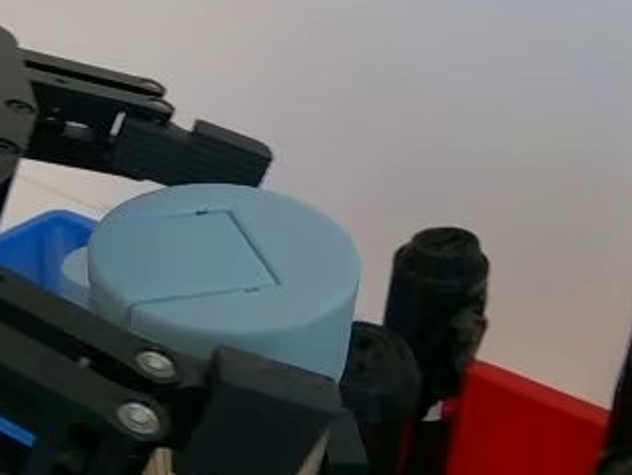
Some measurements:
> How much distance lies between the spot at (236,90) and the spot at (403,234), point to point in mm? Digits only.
153
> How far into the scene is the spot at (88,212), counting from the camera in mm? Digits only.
662
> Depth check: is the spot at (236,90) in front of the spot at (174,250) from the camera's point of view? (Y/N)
N
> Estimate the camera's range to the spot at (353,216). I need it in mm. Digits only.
543
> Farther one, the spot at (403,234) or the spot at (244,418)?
spot at (403,234)
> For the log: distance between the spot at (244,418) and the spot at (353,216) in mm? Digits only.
442
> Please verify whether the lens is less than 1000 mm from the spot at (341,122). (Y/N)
Y
